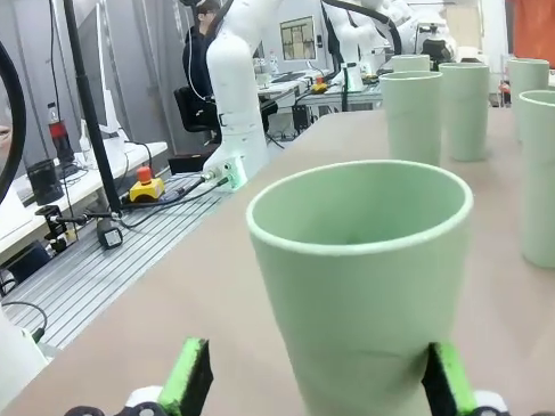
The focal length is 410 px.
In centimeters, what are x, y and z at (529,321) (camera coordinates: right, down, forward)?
(20.9, 9.3, 28.8)

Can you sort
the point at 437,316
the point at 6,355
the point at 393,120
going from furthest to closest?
the point at 393,120 > the point at 6,355 > the point at 437,316

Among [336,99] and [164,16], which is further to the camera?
[164,16]

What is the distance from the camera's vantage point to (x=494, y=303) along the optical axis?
0.32 meters

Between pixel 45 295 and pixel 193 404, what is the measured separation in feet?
2.57

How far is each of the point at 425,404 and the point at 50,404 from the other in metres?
0.30

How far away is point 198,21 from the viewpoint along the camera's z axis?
8.584 ft

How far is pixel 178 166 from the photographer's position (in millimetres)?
2618

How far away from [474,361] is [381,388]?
0.16m

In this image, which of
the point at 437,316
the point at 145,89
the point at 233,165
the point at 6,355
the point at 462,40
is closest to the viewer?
the point at 437,316

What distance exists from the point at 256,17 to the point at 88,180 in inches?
25.26

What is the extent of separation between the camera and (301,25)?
319.4 cm

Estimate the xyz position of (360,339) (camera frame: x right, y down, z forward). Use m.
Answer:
(0.030, 0.047, 0.139)

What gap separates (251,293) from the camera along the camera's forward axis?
1.322 ft

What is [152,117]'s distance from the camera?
4.13 meters

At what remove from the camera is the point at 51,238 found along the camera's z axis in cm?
89.8

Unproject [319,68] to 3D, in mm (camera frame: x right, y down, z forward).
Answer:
(351, -1182, 3344)

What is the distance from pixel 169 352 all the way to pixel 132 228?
70.2 cm

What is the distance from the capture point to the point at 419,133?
1.711ft

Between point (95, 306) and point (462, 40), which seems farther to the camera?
point (462, 40)

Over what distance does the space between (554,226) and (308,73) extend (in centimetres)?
303.7

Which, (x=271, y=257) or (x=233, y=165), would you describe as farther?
(x=233, y=165)

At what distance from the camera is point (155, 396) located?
10.4cm
